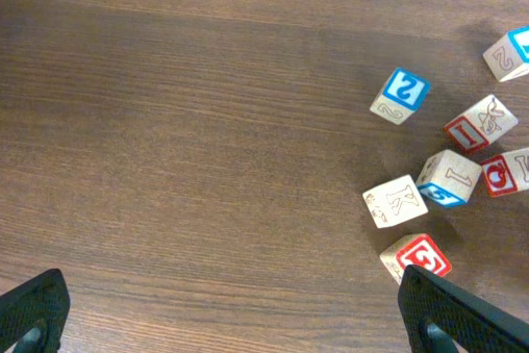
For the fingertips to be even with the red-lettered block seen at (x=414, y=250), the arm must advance 12 cm.
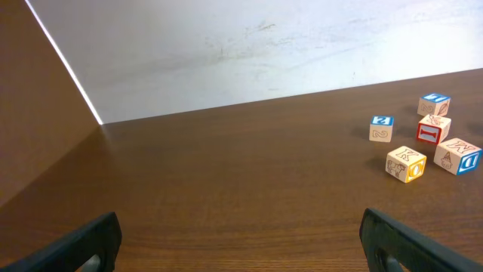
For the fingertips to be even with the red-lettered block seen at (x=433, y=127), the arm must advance 25 cm.
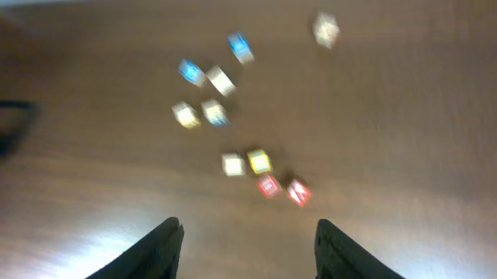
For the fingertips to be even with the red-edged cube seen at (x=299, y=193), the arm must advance 29 cm.
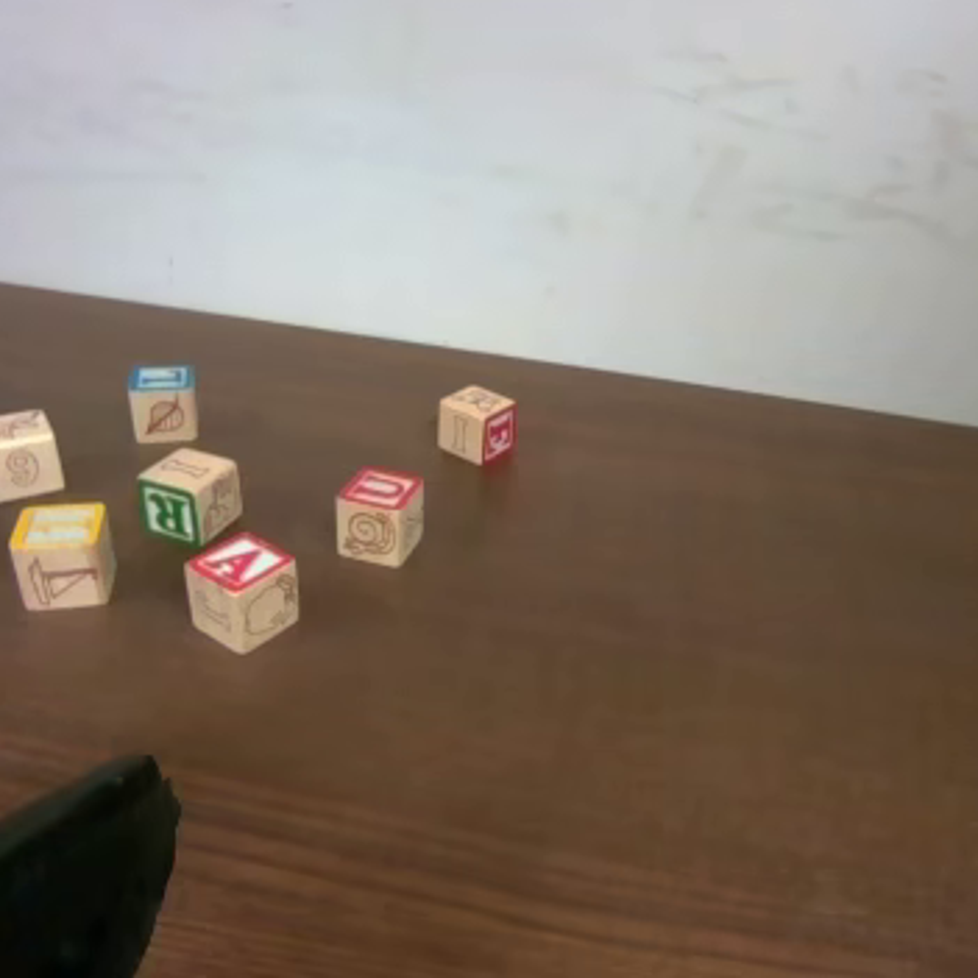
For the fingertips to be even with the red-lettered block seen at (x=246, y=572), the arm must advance 22 cm.
